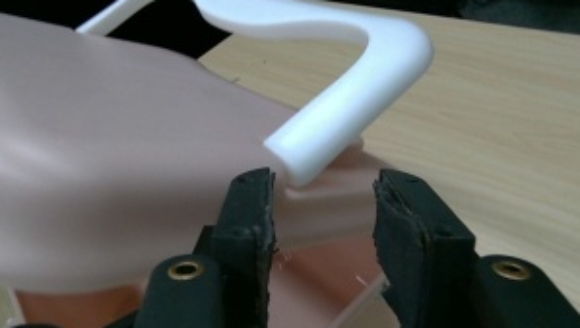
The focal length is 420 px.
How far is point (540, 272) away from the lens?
69mm

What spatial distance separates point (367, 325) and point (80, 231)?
0.444 ft

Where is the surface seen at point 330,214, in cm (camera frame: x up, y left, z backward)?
(-1.9, -1.5, -16.0)

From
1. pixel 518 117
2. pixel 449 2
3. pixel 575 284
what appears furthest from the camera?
pixel 449 2

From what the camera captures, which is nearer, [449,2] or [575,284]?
[575,284]

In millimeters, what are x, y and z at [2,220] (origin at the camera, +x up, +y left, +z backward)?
(-15, 75, -109)

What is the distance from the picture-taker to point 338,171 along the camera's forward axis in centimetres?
17.1

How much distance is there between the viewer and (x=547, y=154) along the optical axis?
13.80 inches

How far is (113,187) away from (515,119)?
0.376m

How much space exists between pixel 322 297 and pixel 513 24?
1634 millimetres

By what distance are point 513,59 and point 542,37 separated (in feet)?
0.162

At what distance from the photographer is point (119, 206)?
4.60 inches

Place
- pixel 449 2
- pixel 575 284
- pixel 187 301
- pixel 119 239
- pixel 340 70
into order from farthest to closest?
pixel 449 2 → pixel 340 70 → pixel 575 284 → pixel 119 239 → pixel 187 301

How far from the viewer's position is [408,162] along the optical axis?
15.15 inches

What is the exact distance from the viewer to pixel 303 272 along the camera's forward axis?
1.067ft

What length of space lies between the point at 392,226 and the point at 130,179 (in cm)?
7.4

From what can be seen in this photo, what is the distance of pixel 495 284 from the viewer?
0.066 meters

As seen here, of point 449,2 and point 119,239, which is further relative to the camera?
point 449,2

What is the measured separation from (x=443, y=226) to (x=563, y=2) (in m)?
1.922

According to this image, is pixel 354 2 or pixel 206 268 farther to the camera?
pixel 354 2

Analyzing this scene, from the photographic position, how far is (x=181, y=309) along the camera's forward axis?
0.060m

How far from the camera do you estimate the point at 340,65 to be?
52.9 centimetres

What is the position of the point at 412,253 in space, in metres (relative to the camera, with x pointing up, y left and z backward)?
(-0.017, -0.023, -0.078)
